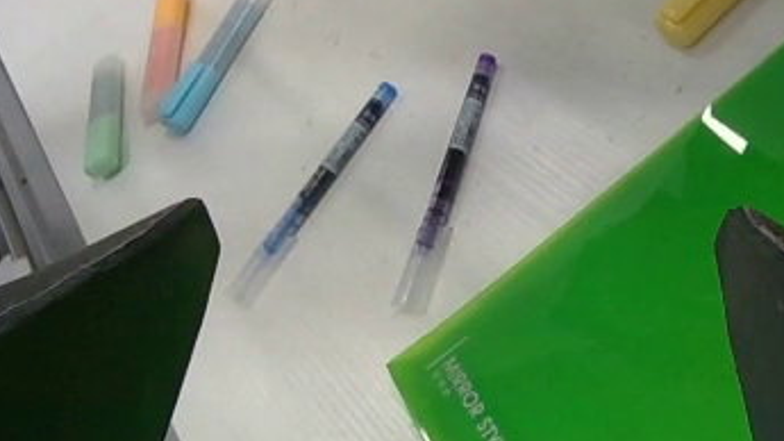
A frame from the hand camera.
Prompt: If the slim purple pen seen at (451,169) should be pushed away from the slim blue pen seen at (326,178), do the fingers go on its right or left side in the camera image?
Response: Left

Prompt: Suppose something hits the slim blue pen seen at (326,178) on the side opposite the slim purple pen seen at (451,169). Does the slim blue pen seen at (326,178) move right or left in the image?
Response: Right

